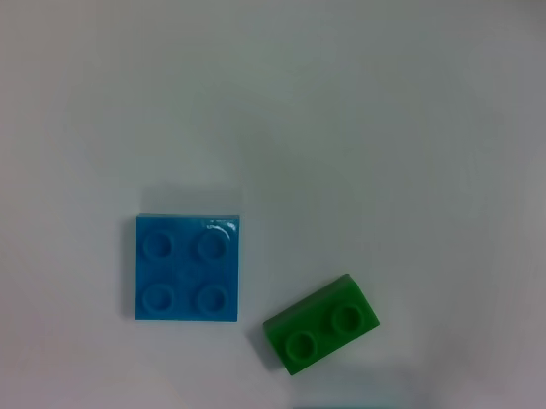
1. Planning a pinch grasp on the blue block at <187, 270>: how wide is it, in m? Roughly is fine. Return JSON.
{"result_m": 0.03}
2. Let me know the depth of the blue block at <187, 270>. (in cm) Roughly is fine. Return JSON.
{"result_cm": 18}
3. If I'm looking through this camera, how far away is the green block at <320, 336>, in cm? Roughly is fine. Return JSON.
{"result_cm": 18}
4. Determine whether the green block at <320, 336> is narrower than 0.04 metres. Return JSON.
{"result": true}
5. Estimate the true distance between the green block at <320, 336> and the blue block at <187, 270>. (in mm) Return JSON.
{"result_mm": 44}
